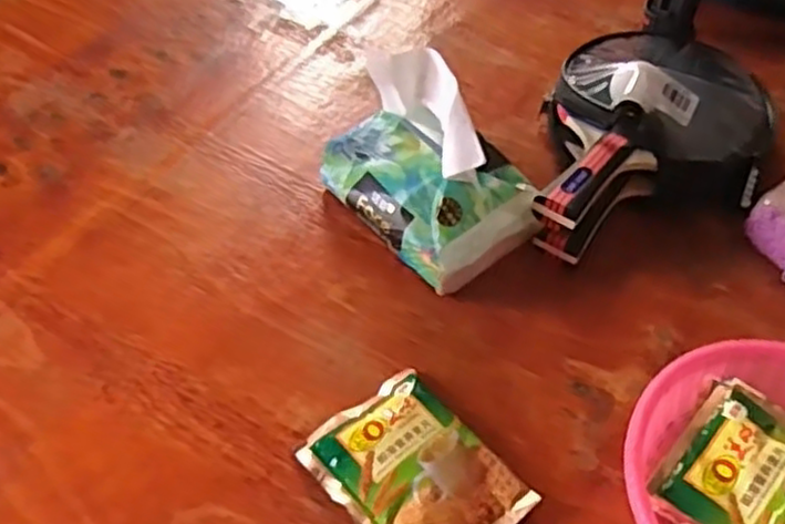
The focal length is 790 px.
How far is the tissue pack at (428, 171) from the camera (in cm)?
53.8
